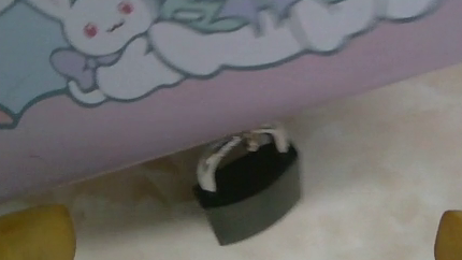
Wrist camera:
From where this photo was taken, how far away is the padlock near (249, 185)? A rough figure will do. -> 5 inches
